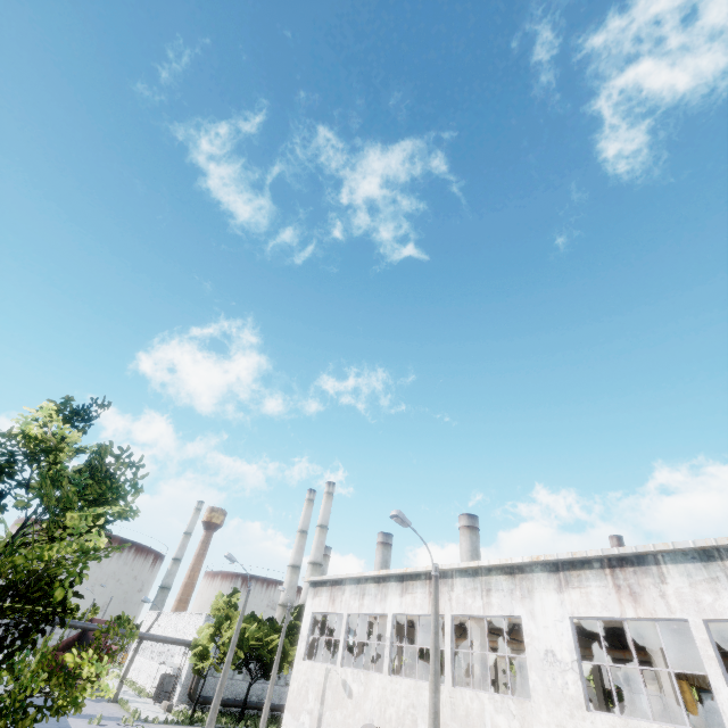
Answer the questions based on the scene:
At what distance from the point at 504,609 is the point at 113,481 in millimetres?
16057

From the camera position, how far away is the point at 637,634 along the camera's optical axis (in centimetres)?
2556

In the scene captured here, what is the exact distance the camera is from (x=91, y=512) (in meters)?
6.94

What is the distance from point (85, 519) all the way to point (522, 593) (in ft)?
53.1

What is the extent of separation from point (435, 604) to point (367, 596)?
34.5 ft

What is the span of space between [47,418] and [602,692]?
33.5 metres

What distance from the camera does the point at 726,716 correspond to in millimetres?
9945

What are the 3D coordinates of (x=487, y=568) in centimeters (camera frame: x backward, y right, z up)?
(-1720, 583, -965)

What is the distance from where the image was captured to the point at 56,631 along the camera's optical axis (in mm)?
72625

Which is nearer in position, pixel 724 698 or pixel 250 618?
pixel 724 698

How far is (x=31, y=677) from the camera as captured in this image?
19.6 feet

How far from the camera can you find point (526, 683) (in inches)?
1364

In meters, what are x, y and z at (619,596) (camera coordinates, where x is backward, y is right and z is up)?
(-12.95, 9.09, -8.28)

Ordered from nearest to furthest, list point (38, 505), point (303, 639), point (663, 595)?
point (38, 505) → point (663, 595) → point (303, 639)

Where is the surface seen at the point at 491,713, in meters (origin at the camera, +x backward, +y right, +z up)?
(-14.17, 4.98, -13.62)

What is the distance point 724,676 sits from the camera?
1035 centimetres

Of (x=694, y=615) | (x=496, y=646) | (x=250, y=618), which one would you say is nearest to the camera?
(x=694, y=615)

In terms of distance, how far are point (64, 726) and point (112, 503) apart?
98.4 feet

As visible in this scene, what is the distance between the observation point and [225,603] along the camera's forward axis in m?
37.1

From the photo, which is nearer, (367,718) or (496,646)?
(367,718)

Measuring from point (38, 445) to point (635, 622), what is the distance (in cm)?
2065

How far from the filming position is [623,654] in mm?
23391

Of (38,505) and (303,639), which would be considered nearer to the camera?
(38,505)
